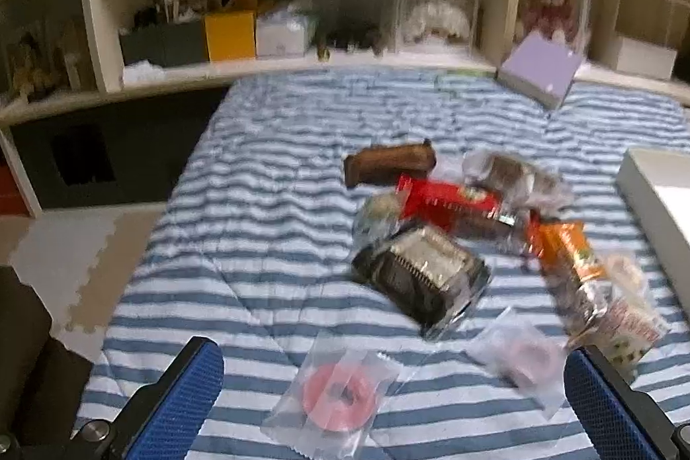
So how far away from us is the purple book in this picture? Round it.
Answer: Close to 55 cm.
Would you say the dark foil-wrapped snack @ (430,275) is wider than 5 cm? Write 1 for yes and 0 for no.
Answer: 1
